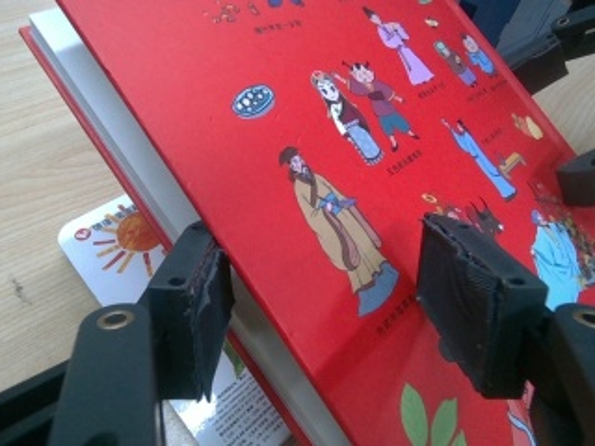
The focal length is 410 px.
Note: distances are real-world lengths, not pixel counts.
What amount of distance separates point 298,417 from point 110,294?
0.099 metres

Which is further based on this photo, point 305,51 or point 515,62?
point 515,62

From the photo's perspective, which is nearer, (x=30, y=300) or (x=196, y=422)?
(x=196, y=422)

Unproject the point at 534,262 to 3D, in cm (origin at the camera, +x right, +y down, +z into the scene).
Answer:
(7.4, 1.3, 12.8)

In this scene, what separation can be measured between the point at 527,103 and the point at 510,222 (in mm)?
83

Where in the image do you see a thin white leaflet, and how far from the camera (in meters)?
[119,244], 0.170 meters

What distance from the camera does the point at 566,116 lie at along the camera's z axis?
0.315 m

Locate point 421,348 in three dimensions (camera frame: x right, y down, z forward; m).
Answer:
(0.027, 0.028, 0.091)

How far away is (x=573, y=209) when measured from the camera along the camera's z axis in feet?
0.541

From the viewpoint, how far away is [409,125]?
0.126 m

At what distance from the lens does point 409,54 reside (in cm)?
15.0

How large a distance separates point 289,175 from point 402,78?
69mm

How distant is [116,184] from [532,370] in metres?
0.199

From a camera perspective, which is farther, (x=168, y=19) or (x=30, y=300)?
(x=30, y=300)

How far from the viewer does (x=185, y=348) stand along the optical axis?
66 mm

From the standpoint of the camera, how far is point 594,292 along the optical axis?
0.467 feet

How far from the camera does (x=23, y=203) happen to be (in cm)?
19.1

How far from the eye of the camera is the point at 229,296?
0.085 meters
